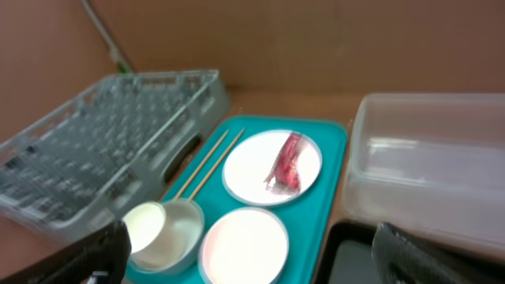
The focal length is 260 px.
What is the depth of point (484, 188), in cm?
36.8
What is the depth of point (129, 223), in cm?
37.2
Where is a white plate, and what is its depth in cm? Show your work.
Pixel: (245, 249)
Endpoints: (202, 245), (288, 245)
Size in pixels = 288 - 202 = 86 px
Physical size ≈ 12.1 cm
Depth = focal length · physical size / size in pixels = 260 · 12.1 / 86 = 36.6 cm
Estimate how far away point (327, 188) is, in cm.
43.7
